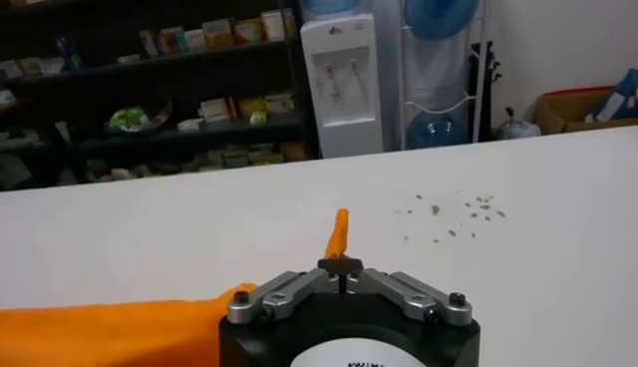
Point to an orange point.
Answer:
[341,231]

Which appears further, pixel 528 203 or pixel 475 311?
pixel 528 203

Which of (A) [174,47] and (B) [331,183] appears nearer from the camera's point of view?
(B) [331,183]

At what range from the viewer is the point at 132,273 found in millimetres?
381

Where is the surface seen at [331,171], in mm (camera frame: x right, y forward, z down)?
(14, 501, -21)

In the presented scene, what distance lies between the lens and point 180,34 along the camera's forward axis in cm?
167.0

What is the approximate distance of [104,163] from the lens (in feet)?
7.028

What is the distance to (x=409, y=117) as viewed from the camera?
167.4 cm

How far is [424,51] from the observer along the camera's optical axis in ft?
5.453

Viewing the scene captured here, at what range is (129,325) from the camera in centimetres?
24.6

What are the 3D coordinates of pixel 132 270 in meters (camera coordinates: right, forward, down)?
(-0.227, 0.386, 0.102)

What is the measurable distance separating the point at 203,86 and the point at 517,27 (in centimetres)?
166.0

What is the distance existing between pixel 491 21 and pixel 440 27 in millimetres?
509

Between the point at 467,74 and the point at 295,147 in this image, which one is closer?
the point at 467,74

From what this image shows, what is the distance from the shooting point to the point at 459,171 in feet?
1.467

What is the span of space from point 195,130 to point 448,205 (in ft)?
5.307

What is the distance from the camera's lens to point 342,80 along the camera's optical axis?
4.696ft

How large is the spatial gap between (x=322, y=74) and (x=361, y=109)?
23.7 cm
